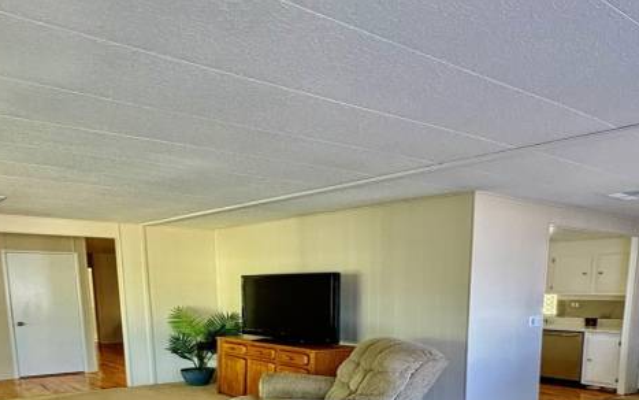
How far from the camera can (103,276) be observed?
1058 centimetres

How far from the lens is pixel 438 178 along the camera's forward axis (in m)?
3.55

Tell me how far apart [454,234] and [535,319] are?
1.36 meters

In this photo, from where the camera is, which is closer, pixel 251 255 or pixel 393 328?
pixel 393 328

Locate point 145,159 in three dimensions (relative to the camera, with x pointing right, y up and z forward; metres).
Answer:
(-1.12, 0.25, 3.28)

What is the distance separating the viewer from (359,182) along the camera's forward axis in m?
3.80

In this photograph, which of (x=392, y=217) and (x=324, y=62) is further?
(x=392, y=217)

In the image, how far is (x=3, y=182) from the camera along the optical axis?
4.24m

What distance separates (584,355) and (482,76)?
19.0ft

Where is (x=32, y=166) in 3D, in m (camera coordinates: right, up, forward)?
(-1.98, 0.22, 3.59)

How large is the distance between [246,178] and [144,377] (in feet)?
14.0

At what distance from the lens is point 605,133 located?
2.29 meters

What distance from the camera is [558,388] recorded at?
583cm

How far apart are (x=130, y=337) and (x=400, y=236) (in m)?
4.23

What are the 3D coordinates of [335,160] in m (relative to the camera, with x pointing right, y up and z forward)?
(0.13, 0.25, 3.15)

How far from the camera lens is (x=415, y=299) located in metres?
4.42

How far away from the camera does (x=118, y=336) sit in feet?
35.1

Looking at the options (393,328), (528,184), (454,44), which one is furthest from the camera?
(393,328)

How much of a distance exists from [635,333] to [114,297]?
32.4 ft

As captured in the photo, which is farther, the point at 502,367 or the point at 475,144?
the point at 502,367

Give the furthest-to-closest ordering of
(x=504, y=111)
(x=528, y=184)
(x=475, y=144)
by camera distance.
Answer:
(x=528, y=184), (x=475, y=144), (x=504, y=111)

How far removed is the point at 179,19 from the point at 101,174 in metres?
2.62

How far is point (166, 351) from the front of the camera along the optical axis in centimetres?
687
